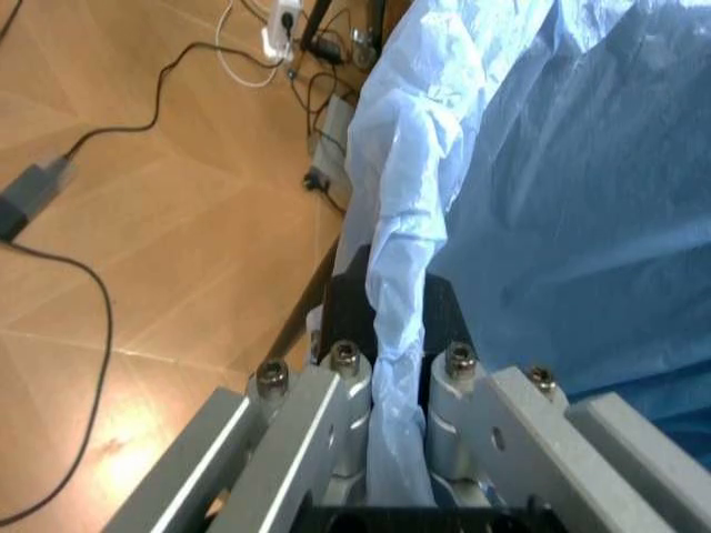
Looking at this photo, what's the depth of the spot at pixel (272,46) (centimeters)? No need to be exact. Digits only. 117
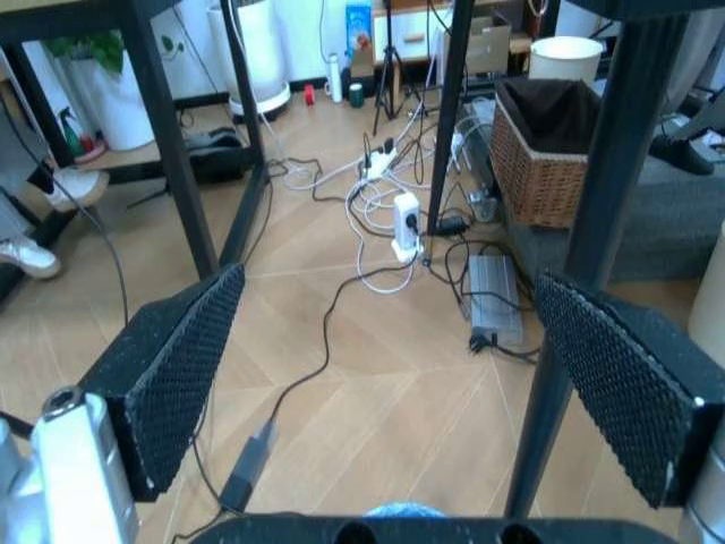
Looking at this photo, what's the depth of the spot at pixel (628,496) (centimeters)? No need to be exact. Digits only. 77
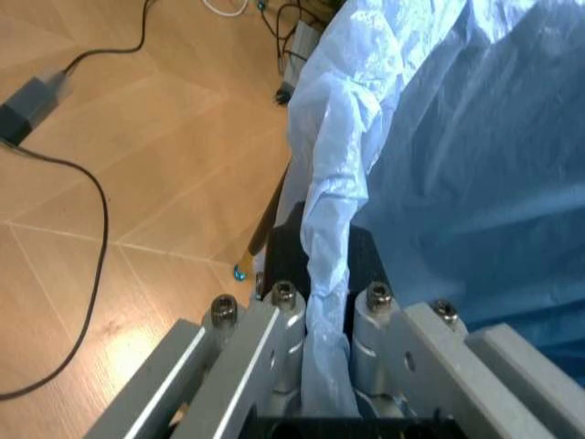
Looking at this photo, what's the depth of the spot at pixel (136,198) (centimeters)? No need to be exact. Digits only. 70
